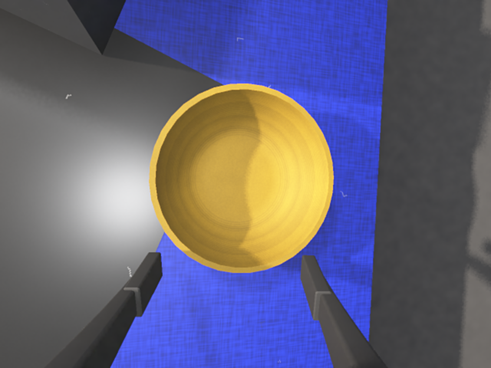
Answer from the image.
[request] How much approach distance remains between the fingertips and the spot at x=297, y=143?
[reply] 2.0 inches
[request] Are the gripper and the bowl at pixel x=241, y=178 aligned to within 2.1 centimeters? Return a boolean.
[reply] false
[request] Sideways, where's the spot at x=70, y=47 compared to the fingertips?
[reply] left 3.5 inches
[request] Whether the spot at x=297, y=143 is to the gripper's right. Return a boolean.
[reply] true
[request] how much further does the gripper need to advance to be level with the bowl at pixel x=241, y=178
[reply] 1.9 inches
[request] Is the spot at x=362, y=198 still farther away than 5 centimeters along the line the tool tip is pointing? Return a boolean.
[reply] true
